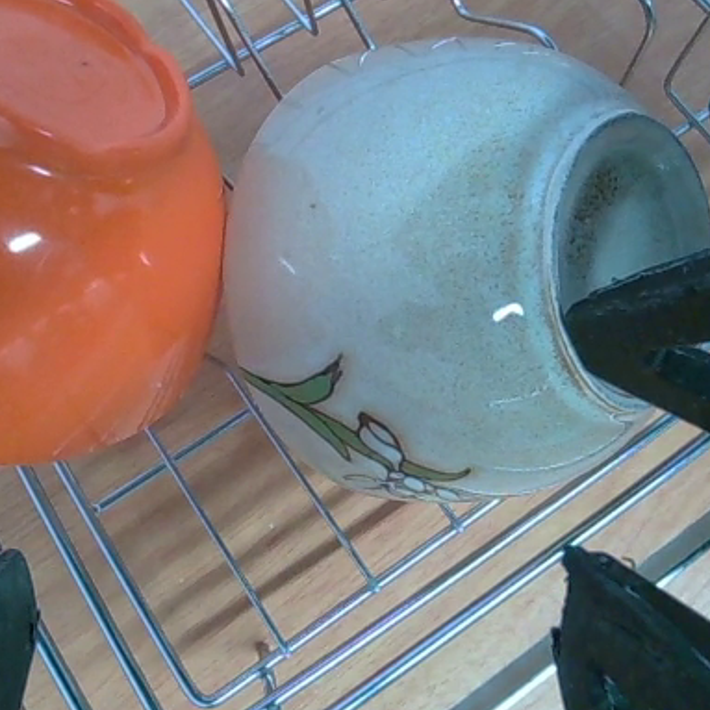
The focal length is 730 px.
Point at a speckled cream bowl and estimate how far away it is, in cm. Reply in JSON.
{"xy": [438, 191], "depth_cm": 13.2}
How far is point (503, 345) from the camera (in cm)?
13.0
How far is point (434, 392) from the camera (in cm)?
13.6
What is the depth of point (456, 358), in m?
0.13
